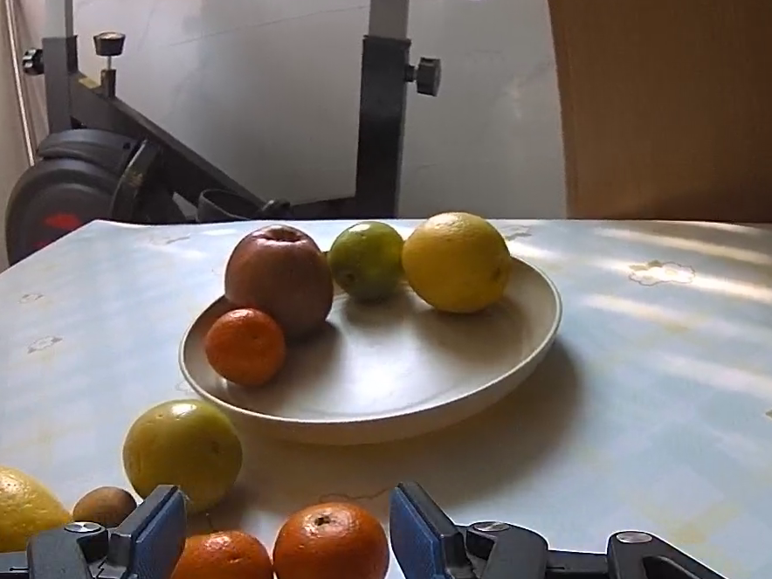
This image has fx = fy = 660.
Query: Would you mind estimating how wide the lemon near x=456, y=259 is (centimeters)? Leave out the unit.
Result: 5.7
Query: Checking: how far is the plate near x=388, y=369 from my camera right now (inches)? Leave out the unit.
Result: 12.8
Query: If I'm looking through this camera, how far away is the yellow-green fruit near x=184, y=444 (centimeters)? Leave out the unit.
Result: 24.4
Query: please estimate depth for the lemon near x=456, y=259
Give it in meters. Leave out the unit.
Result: 0.329
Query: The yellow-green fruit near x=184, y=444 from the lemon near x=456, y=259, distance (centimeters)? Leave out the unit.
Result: 17.3
